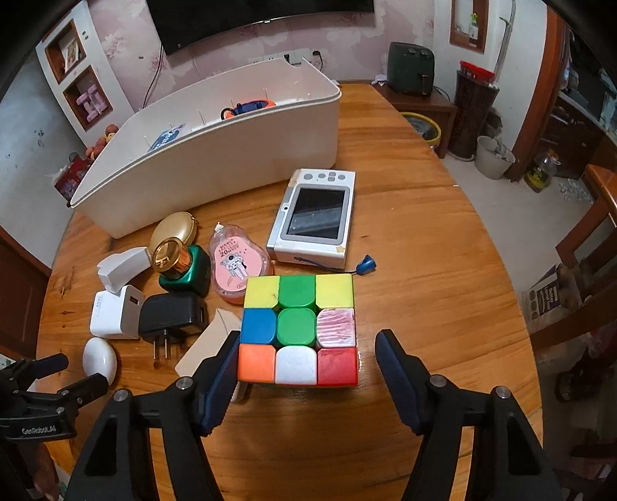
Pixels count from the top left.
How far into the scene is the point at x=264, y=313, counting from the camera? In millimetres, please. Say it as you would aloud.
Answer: one hundred eight millimetres
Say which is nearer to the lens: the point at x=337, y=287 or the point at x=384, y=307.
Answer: the point at x=337, y=287
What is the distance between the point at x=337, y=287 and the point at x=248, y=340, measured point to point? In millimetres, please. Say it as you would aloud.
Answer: forty-eight millimetres
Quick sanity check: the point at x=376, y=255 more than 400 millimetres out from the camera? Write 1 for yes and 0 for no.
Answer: 0
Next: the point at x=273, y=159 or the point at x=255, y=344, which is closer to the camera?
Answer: the point at x=255, y=344
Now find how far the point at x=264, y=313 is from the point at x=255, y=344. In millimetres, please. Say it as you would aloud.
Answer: fifteen millimetres
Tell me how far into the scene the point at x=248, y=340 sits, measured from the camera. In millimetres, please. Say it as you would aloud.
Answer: one hundred three millimetres
